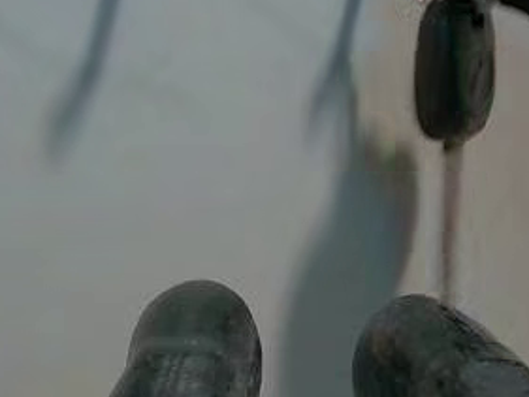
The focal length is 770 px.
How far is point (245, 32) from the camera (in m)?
0.177
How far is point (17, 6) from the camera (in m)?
0.155
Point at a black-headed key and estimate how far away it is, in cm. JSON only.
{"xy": [452, 63], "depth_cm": 16.9}
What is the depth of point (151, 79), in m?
0.170
